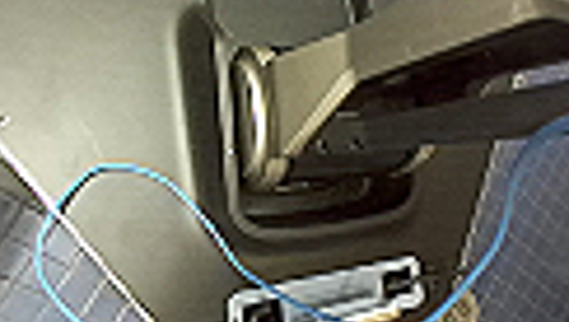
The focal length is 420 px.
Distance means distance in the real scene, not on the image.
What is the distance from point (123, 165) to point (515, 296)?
1.00 meters

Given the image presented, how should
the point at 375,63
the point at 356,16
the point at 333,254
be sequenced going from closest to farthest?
the point at 375,63 → the point at 333,254 → the point at 356,16

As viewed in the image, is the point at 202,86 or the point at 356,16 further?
the point at 356,16

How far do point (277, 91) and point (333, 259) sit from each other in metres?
0.20

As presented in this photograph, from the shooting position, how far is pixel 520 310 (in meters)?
1.00

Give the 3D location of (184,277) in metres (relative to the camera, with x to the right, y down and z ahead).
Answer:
(-0.090, 0.105, 0.367)

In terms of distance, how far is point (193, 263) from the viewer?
1.219 ft

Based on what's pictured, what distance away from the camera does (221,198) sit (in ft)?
1.22

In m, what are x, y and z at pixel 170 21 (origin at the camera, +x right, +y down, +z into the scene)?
(-0.106, -0.129, 0.392)

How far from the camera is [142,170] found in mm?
360

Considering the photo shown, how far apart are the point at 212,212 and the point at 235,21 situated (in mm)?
207

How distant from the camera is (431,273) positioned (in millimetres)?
470

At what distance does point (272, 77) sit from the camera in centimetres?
31.6

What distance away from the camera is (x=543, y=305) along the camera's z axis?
103.9cm

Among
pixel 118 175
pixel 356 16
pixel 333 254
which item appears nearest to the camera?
pixel 118 175

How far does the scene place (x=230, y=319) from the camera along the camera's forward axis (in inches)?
14.84

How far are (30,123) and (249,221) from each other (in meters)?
0.20

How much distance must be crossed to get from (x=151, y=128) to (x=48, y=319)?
0.38 m

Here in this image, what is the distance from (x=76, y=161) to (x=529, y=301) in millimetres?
1081

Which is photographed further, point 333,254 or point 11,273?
point 11,273

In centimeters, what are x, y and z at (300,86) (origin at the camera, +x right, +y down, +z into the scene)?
(1.1, -5.1, 29.2)

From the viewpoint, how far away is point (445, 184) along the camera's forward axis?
489 millimetres

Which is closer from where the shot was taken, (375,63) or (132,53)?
(375,63)
